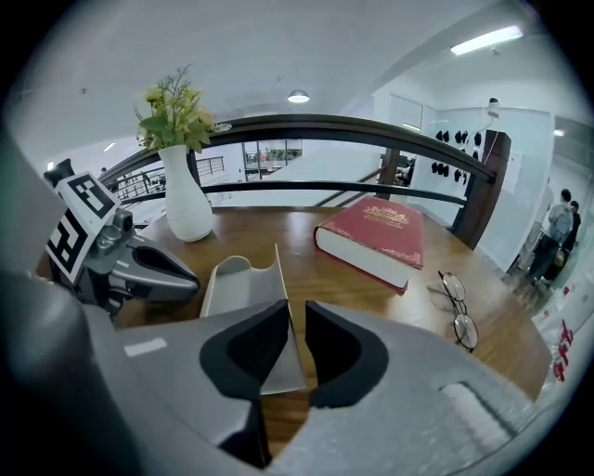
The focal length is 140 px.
1. which is deeper the spot at pixel (x=423, y=185) or the spot at pixel (x=181, y=133)
Tell me briefly.
Looks like the spot at pixel (x=423, y=185).
2. which is deeper the spot at pixel (x=178, y=189) or the spot at pixel (x=301, y=348)
Tell me briefly.
Looks like the spot at pixel (x=178, y=189).
3. which is deeper the spot at pixel (x=195, y=119) or the spot at pixel (x=316, y=193)
Tell me briefly.
Looks like the spot at pixel (x=316, y=193).
4. How far into the scene is the spot at pixel (x=340, y=267), counting from the camera in millimetres? Tell me briefly.
218 mm.
5. Let me check the distance from the spot at pixel (x=340, y=267) to the spot at pixel (x=423, y=185). Report lengths in millimetres. Tell me briefly.
I'd say 3825 mm.
6. How far is the spot at pixel (x=316, y=193) to the spot at pixel (x=301, y=348) in millimetres? Tell me briefly.
About 1980 mm, straight-line.
